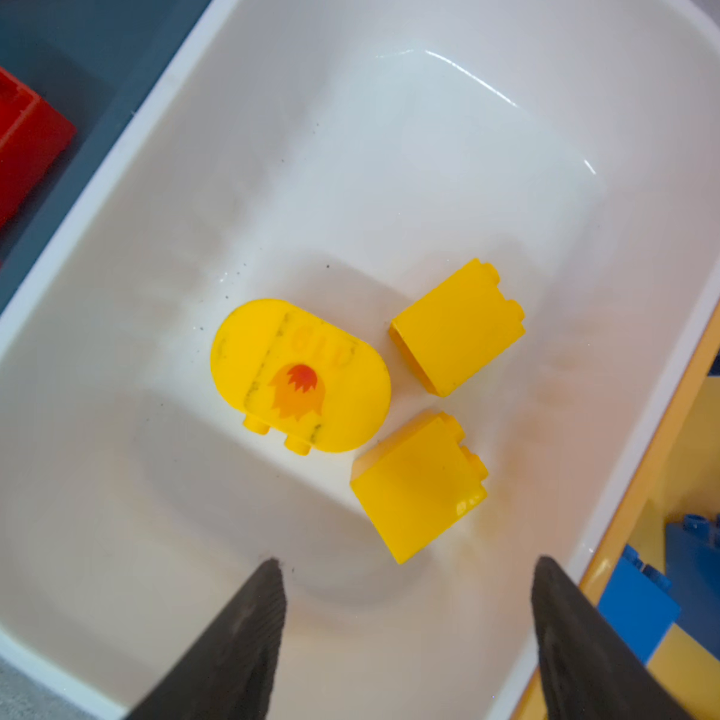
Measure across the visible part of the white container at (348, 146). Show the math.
Real span ≈ 16.3 cm
Edge pixels: (80, 198), (629, 478)
Span in pixels = sqrt((629 - 80)^2 + (478 - 198)^2) = 616 px
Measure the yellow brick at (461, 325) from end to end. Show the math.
Real span ≈ 4.1 cm
Edge pixels: (409, 365), (502, 295)
Span in pixels = sqrt((502 - 409)^2 + (365 - 295)^2) = 116 px
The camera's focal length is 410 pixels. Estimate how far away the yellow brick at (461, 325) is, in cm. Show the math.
Distance = focal length * real span / span in pixels = 410 * 4.1 / 116 = 14.5 cm
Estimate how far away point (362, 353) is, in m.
0.141
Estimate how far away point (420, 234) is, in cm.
17.7
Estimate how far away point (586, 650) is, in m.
0.067
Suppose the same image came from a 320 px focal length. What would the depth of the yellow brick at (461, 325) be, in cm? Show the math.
Distance = focal length * real span / span in pixels = 320 * 4.1 / 116 = 11.3 cm
